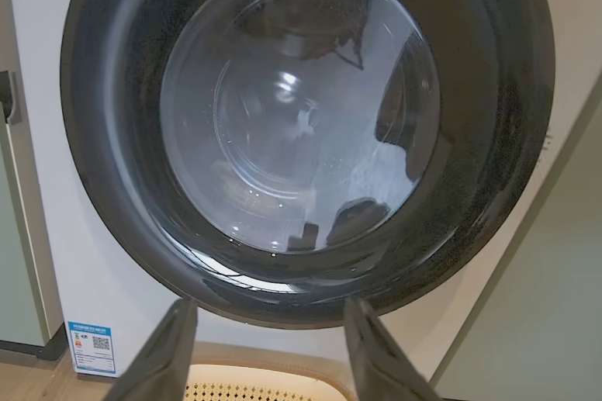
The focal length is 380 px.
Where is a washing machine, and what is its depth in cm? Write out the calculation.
Location: (295, 146)
Edges: (39, 181), (542, 181)
Size in pixels = 542 - 39 = 503 px
Actual size ≈ 58.3 cm
Depth = focal length * actual size / size in pixels = 380 * 58.3 / 503 = 44.0 cm
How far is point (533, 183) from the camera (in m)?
0.42
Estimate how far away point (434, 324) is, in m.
0.54
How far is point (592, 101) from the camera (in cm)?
37.4
